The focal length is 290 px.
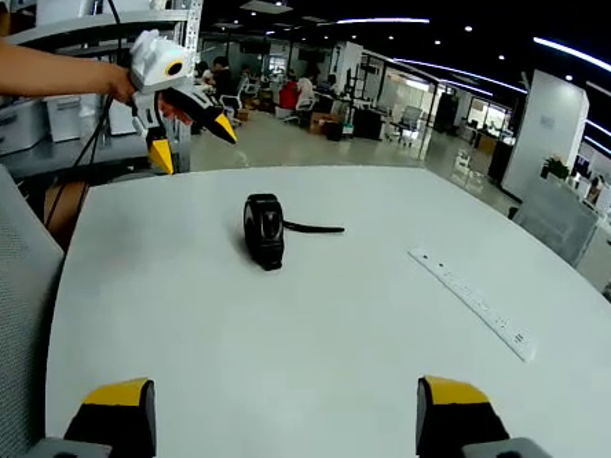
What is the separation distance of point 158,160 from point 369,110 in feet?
17.27

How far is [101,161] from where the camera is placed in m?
0.88

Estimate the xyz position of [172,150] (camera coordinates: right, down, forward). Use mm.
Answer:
(-512, -313, 1020)

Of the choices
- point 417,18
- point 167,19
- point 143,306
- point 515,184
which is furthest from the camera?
point 515,184

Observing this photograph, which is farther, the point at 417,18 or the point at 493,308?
the point at 417,18

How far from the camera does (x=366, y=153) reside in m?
4.23

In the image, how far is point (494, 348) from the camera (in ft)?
1.06

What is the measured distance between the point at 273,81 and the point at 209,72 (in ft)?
5.71

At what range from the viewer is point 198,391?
22.6cm

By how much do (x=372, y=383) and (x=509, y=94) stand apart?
6.86 metres

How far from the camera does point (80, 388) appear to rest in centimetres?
18.5

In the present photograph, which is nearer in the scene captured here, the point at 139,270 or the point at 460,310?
the point at 139,270

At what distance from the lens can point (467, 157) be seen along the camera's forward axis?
17.303 ft

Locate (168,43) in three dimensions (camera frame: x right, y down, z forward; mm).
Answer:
(-173, -247, 292)

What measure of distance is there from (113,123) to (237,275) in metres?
1.11

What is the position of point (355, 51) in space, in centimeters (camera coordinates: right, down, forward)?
(111.6, -380.3, 532.3)

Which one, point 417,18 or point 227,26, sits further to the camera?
point 227,26

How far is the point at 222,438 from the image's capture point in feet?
0.63

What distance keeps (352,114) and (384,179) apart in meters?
4.60

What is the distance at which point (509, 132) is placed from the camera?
182.42 inches

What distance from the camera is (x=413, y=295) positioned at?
0.41 meters

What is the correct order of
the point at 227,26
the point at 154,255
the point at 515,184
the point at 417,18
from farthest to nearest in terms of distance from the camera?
the point at 227,26 → the point at 515,184 → the point at 417,18 → the point at 154,255

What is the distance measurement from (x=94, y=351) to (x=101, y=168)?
94.7 cm
